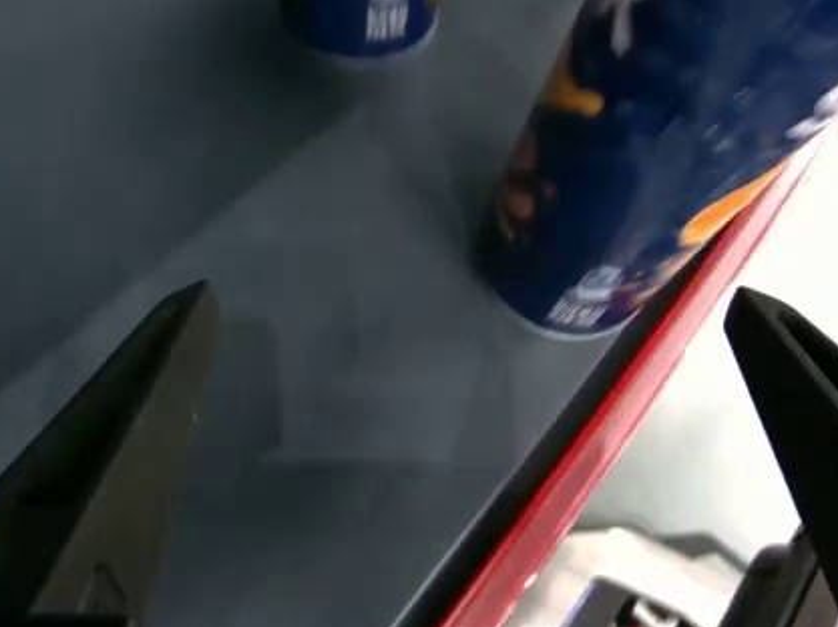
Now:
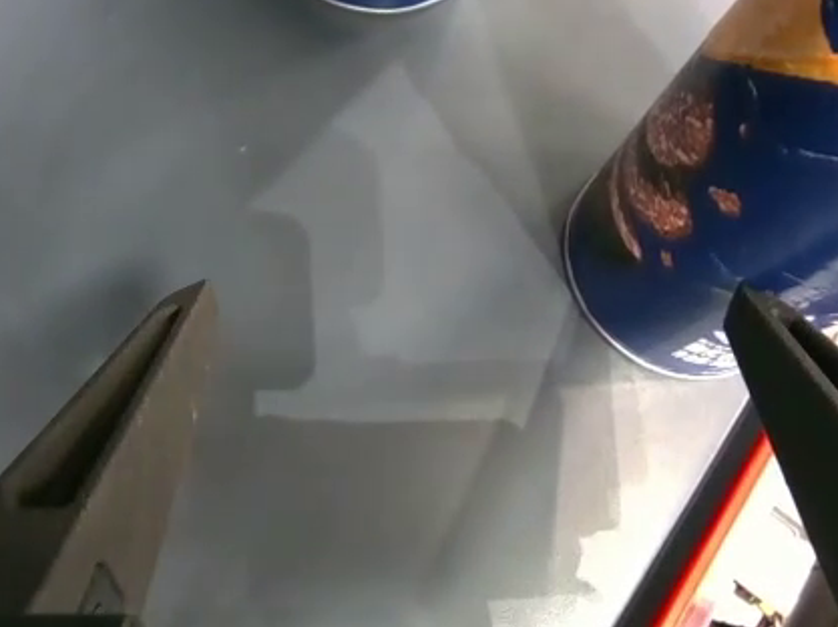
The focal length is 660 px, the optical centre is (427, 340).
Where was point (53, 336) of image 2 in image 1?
[115, 259]
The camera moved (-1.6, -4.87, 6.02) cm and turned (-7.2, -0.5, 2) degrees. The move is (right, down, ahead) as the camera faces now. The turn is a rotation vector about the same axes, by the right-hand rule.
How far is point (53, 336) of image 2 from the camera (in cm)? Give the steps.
Same point in image 1: (115, 259)
Lens distortion: small
Without the rotation = (115, 259) rotated by (7.2, 0.5, -2) degrees = (111, 185)
Parallax in y = 185 − 336 = -151 px
Pixels from centre = 185 − 340 = -155 px
Depth = (focal length × move down − pixels from centre × move ahead) / parallax = (660 × (-4.87) − (-155) × 6.02) / (-151) = (-3214.2 − (-933.1)) / (-151) = -2281.1 / (-151) = 15.1 cm
